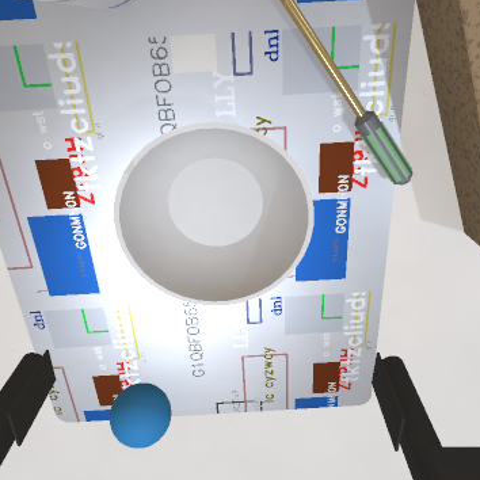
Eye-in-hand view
How much should the hand move in the plane perpendicular to the gripper's axis to point right at the screwdriver? -> Approximately 0.072 m to the right and 0.044 m up.
If the end effector travels 0.2 m straight along where it's pointed, does it stop short of the ball? -> nope
Is the target, the ball, left or right of where the fingers are? -> Confirmed: left.
What's the depth of the screwdriver in this frame? -> Roughly 0.229 m.
up or down, gripper frame, gripper line to the ball, how far -> Jog 0.143 m down.
Distance of the bowl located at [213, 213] from the gripper fingertips? -> Estimated at 0.142 m.
